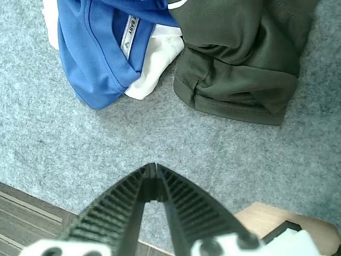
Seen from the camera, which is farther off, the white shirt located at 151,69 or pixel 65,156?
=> pixel 65,156
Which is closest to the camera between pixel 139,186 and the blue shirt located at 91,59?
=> pixel 139,186
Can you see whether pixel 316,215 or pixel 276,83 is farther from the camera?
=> pixel 316,215
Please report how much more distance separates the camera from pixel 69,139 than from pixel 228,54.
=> roughly 7.6 centimeters
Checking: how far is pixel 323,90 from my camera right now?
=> roughly 21.8 centimeters
